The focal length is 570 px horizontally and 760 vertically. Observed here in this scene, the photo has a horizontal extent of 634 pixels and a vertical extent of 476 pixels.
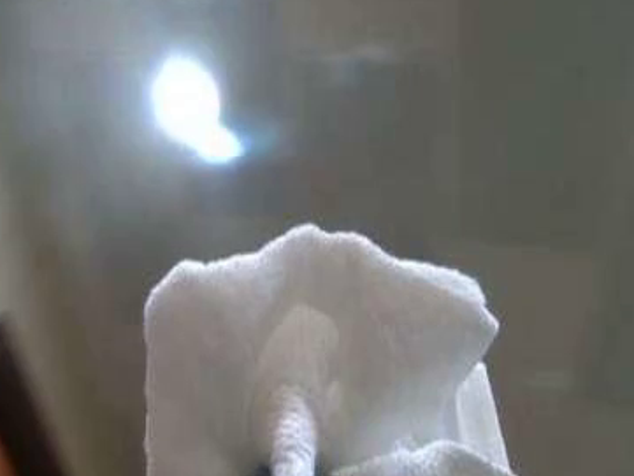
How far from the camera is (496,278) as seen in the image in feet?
3.62

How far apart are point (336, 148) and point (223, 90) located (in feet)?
0.74

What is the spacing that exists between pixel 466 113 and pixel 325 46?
249 mm

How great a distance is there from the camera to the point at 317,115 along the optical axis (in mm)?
1051

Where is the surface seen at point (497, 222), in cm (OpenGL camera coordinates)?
(31.9, 1.9, -105.5)

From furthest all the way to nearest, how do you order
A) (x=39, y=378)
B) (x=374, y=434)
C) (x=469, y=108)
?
(x=39, y=378) → (x=469, y=108) → (x=374, y=434)

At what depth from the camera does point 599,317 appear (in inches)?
42.87

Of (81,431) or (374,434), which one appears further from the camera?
(81,431)

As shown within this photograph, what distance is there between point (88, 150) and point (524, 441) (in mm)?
1056

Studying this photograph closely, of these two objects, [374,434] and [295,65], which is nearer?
[374,434]

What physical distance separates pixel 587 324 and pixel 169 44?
0.87 meters

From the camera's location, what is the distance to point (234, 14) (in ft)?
3.32

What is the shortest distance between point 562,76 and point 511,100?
75 millimetres

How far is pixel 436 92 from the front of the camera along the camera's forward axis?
0.98 meters

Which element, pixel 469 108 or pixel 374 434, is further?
pixel 469 108

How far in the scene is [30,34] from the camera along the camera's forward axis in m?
1.12

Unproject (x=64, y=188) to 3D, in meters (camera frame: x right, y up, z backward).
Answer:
(-0.580, 0.086, -1.263)

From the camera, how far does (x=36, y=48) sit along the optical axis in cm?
112.8

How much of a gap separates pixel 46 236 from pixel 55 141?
0.22 m

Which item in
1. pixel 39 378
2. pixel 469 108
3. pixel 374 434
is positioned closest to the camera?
pixel 374 434

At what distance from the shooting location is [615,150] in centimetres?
96.1

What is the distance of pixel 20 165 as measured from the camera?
4.153 ft

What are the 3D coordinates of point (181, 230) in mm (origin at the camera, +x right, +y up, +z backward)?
(-299, 12, -1237)
